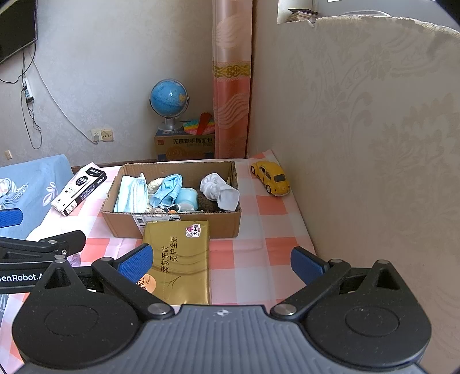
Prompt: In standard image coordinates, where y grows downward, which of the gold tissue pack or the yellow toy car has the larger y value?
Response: the gold tissue pack

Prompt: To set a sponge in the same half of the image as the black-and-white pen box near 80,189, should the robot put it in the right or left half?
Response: left

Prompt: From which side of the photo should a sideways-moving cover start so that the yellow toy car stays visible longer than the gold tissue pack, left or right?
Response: left

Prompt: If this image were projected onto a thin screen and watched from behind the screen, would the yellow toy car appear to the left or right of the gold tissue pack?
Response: left

